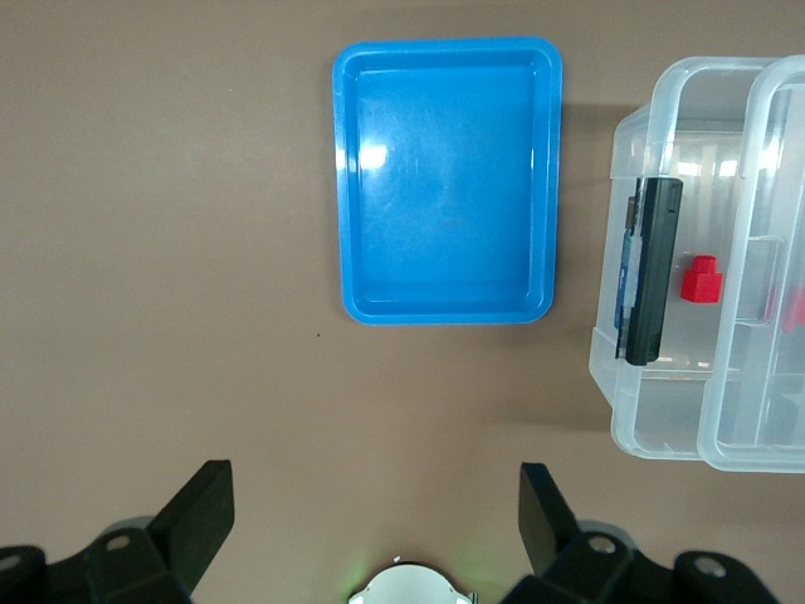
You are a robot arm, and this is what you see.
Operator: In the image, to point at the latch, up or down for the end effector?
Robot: up
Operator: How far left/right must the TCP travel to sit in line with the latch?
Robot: right by 0.242 m
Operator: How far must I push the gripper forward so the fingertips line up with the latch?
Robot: 0.299 m
